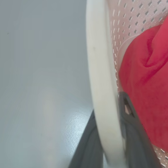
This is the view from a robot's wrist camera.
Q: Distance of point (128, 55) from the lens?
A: It's roughly 0.180 meters from the lens.
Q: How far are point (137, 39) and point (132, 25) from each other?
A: They're about 0.020 meters apart.
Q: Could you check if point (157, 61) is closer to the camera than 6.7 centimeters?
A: no
